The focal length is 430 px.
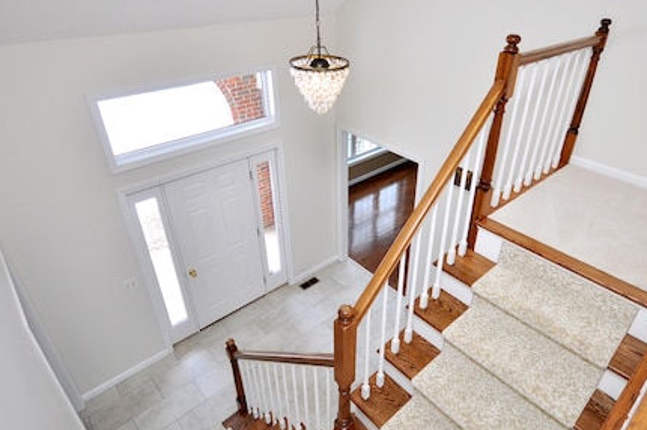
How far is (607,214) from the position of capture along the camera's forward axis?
8.44 ft

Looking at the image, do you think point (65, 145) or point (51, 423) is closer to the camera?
point (51, 423)

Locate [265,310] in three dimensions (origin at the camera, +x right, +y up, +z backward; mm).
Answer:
(-697, -1195, -5612)

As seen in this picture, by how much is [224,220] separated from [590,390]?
158 inches

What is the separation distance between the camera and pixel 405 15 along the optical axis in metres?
3.98

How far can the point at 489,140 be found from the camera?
221 centimetres

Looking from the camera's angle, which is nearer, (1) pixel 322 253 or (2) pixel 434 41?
(2) pixel 434 41

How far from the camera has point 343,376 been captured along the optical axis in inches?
79.6

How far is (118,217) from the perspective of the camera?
4.26 meters

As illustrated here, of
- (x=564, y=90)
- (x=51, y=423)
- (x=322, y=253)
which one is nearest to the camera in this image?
(x=51, y=423)

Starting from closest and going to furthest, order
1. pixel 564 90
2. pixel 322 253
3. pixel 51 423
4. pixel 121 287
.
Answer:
pixel 51 423 < pixel 564 90 < pixel 121 287 < pixel 322 253

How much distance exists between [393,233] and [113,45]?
14.9 ft

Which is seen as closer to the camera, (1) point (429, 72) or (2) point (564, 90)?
(2) point (564, 90)

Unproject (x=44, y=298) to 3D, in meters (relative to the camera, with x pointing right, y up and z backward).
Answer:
(-2.40, -0.72, -4.08)

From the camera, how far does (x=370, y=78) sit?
464 centimetres

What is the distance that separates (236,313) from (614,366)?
14.7 ft

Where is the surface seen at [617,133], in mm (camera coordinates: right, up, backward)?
(2104, 586, -2856)

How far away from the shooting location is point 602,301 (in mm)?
2053

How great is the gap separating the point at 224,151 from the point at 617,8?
12.0 feet

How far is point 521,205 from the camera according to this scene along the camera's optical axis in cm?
264

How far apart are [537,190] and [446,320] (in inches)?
48.5

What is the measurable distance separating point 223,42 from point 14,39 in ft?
5.27

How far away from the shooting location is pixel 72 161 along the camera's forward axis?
3.85 meters
